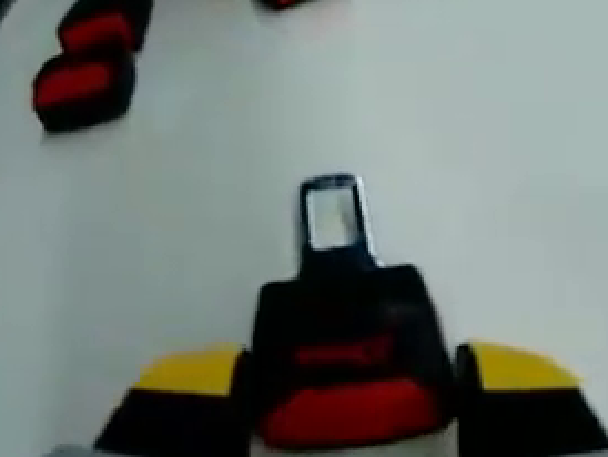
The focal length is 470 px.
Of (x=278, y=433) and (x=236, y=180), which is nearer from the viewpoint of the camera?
(x=278, y=433)

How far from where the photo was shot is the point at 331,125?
0.194 m

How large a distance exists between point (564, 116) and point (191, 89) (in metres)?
0.177

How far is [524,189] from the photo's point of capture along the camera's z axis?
16.2 cm

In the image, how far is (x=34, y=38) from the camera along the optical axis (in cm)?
28.8

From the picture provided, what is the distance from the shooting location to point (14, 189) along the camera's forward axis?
0.202 m

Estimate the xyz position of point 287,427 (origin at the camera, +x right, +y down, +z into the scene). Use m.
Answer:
(-0.004, 0.049, 0.107)

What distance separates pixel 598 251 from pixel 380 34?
0.498 ft

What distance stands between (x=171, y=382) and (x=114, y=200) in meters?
0.118

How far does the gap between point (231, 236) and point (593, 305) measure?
0.424 ft

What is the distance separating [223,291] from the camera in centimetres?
15.9

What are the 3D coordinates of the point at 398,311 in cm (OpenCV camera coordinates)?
(2.4, 2.2, 12.0)

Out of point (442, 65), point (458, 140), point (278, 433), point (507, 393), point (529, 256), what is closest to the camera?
point (507, 393)

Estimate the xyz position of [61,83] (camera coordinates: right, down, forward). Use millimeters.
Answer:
(-118, -65, 196)

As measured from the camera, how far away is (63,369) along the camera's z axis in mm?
149

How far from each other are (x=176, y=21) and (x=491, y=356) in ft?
0.843

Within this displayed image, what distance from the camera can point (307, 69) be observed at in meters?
0.217

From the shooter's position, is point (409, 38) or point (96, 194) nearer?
point (96, 194)

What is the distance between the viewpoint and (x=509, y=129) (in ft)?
0.585

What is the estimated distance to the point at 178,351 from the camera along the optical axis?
14.9cm

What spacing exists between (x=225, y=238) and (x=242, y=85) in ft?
0.281

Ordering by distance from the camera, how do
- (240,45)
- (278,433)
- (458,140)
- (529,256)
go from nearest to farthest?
1. (278,433)
2. (529,256)
3. (458,140)
4. (240,45)

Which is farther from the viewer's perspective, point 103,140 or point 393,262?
point 103,140
